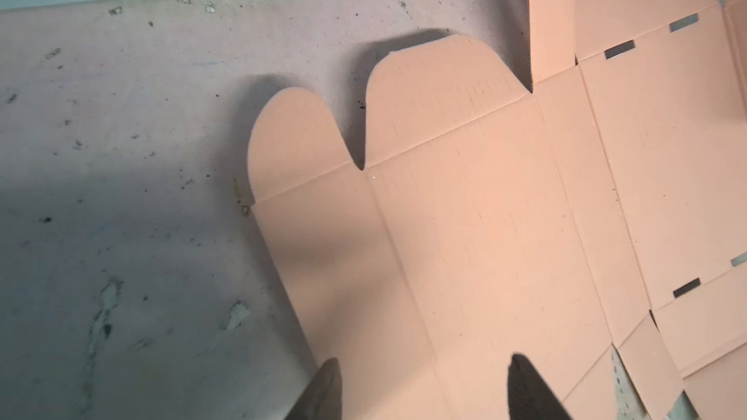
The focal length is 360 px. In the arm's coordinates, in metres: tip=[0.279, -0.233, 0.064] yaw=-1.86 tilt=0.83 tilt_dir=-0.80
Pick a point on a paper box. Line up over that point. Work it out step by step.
Paper box: at (576, 218)
Where the gripper would land: (362, 340)
Offset right in the image ≈ 0.120 m
Offset up in the image ≈ 0.046 m
Image right, in the arm's axes = (cos(yaw), sin(yaw)) = (cos(-1.86), sin(-1.86)) = (-0.285, -0.958)
Image up, in the arm's axes = (-sin(yaw), cos(yaw)) = (0.958, -0.285)
Move = offset right * image right + offset up * image up = 0.120 * (-0.285, -0.958) + 0.046 * (0.958, -0.285) = (0.010, -0.128) m
New position = tip + move = (0.279, -0.233) + (0.010, -0.128) = (0.289, -0.361) m
Length of the move = sqrt(0.010^2 + (-0.128)^2) = 0.128 m
Already lined up (within 0.02 m)? 0.128 >= 0.02, so no
